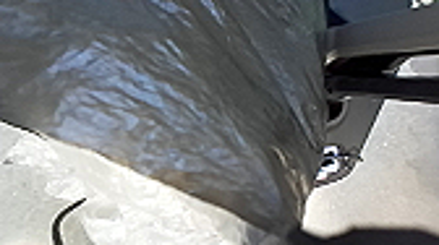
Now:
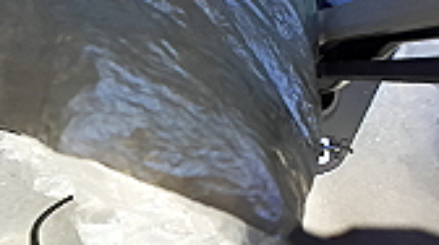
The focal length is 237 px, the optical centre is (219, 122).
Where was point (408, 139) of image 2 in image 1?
[416, 143]
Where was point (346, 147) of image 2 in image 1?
[355, 155]
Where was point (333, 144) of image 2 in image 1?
[342, 154]
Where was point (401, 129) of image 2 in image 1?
[408, 133]
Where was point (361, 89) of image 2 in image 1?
[370, 99]
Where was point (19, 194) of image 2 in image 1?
[30, 203]
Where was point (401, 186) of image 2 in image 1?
[409, 191]
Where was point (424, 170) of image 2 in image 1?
[433, 175]
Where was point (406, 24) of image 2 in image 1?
[421, 45]
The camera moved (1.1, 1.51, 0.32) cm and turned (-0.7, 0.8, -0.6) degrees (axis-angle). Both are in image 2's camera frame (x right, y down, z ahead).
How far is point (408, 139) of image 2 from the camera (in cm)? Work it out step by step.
In image 1: (416, 143)
Lens distortion: small
Without the rotation = (416, 143) rotated by (0.7, -0.8, 0.6) degrees = (410, 142)
Disparity in y = 142 − 139 = 3 px, too small to triangulate
Estimated depth ≈ 115.6 cm
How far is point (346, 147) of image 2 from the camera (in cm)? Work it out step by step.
In image 1: (355, 155)
Lens distortion: small
Without the rotation = (355, 155) rotated by (0.7, -0.8, 0.6) degrees = (350, 153)
Disparity in y = 153 − 147 = 6 px, too small to triangulate
Estimated depth ≈ 51.4 cm
